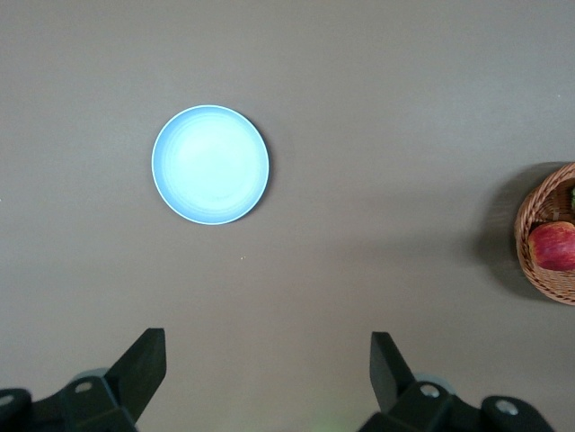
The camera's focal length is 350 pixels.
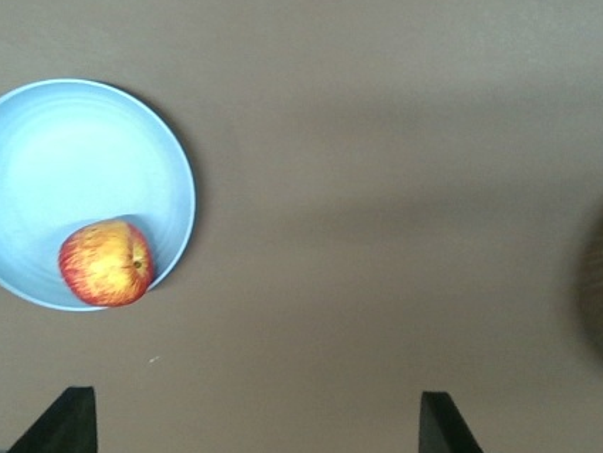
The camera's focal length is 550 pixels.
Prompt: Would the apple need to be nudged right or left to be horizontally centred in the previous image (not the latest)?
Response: left

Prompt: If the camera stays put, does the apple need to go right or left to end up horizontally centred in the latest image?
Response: right

